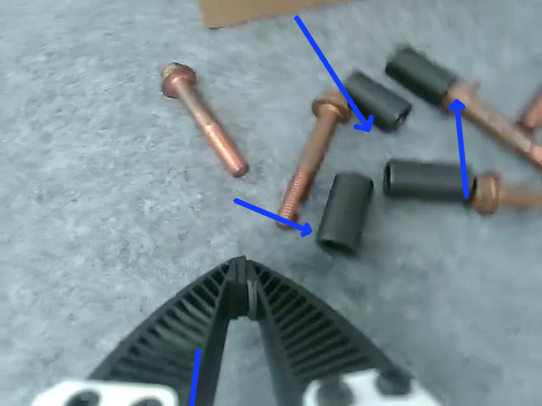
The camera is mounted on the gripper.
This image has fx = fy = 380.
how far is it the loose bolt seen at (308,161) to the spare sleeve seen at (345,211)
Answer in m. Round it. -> As the crow flies, the loose bolt seen at (308,161) to the spare sleeve seen at (345,211) is 0.03 m.
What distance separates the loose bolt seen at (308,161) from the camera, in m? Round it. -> In camera coordinates, the loose bolt seen at (308,161) has a depth of 0.18 m.
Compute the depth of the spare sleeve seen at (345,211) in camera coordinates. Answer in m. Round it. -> The distance from the camera to the spare sleeve seen at (345,211) is 0.16 m.
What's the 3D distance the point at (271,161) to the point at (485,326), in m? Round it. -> The point at (485,326) lies at a distance from the point at (271,161) of about 0.12 m.
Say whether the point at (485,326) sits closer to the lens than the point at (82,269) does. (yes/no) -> yes
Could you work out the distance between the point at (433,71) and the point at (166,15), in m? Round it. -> Straight-line distance, the point at (433,71) to the point at (166,15): 0.17 m.
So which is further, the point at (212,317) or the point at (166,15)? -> Checking the point at (212,317) against the point at (166,15), the farther from the camera turns out to be the point at (166,15).
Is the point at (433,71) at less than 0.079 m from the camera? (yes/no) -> no
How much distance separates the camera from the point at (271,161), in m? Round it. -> From the lens, the point at (271,161) is about 0.19 m away.
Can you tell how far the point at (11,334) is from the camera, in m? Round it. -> The distance between the lens and the point at (11,334) is 0.16 m.
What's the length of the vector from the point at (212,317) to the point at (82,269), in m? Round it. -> Measured point to point, the point at (212,317) and the point at (82,269) are 0.10 m apart.
